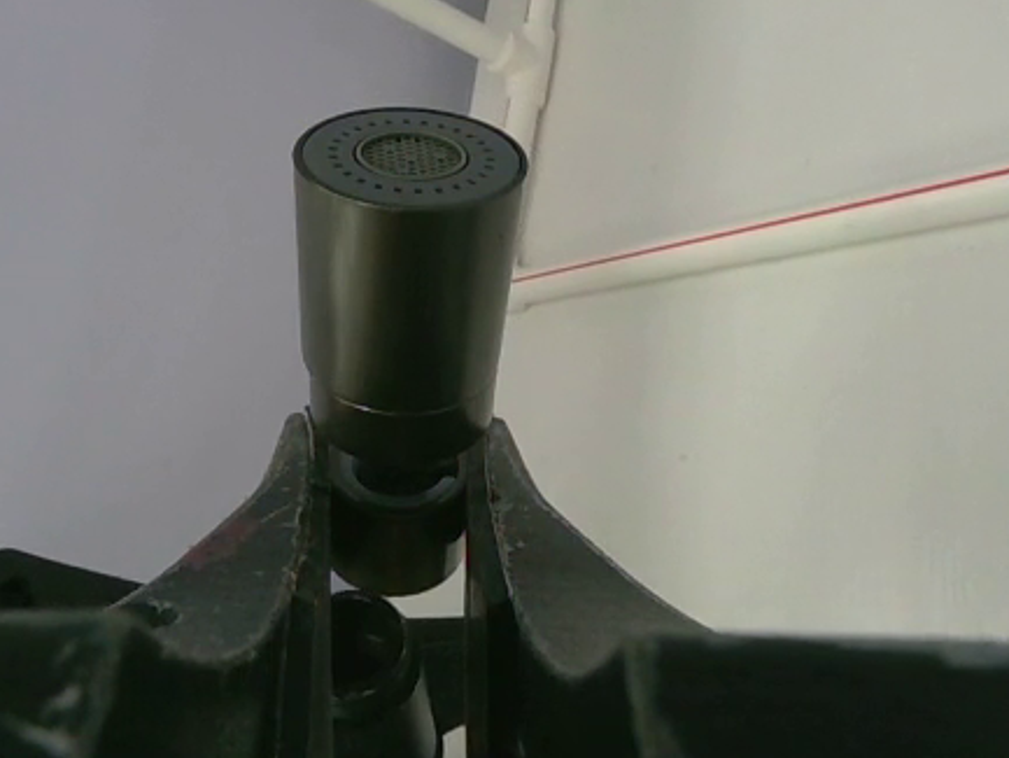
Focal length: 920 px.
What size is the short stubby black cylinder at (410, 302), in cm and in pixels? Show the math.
Real size ≈ 4.8 cm
Edges: (410, 110), (410, 472)
Size in pixels = 472 − 110 = 362 px
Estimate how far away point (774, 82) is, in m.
0.538
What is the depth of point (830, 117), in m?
0.497
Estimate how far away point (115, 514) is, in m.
0.700
